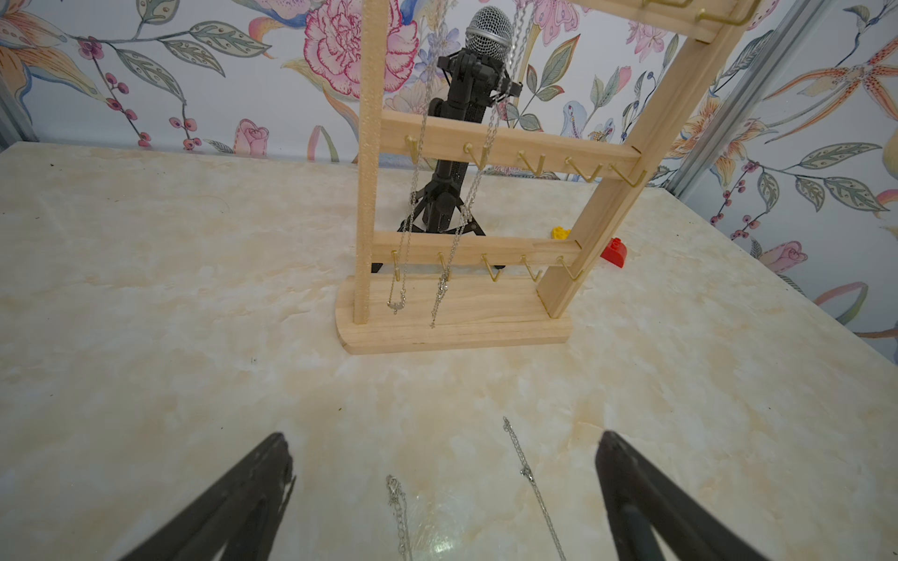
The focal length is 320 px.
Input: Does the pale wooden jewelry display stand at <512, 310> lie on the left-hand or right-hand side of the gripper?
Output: right
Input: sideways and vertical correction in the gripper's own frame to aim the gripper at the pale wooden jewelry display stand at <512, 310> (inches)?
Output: 2.9 inches to the right; 3.9 inches down
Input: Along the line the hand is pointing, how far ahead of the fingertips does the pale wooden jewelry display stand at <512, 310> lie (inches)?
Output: around 8.8 inches
